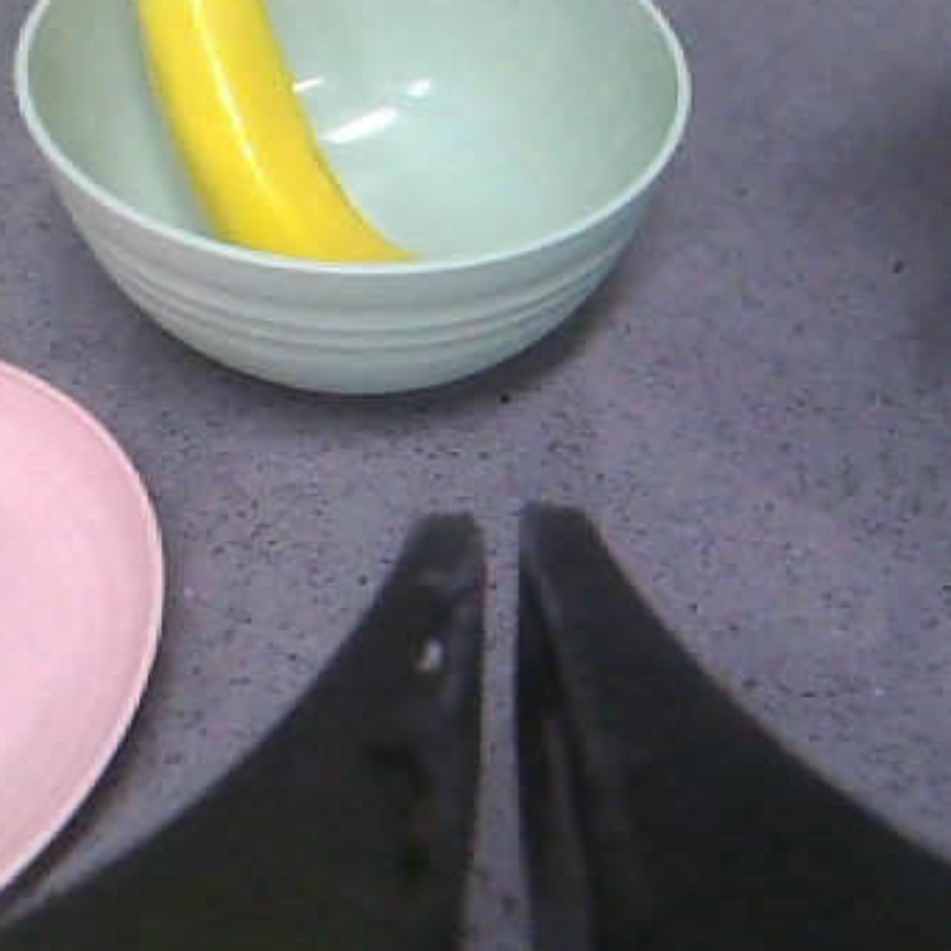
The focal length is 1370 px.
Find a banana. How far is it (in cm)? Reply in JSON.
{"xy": [269, 193], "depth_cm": 41.2}
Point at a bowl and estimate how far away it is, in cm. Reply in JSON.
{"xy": [492, 87], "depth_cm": 49.3}
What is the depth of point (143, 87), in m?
0.449
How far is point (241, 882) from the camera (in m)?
0.060
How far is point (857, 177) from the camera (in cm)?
54.5
